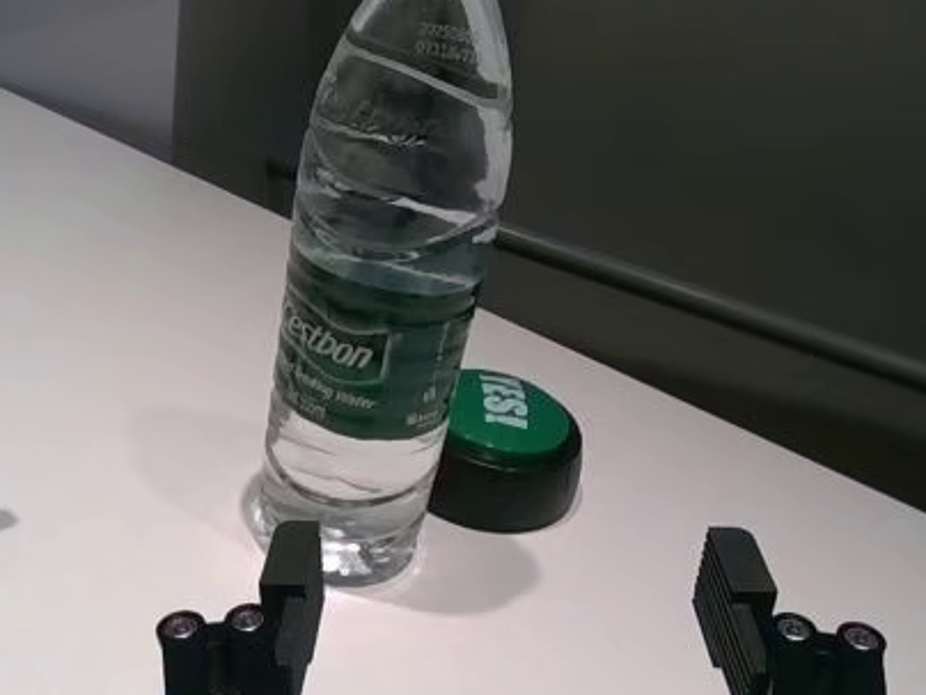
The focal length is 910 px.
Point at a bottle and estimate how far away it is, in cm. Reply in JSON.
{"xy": [381, 269], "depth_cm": 25.8}
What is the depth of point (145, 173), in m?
0.620
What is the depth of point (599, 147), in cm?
92.7
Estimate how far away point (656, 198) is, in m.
0.930
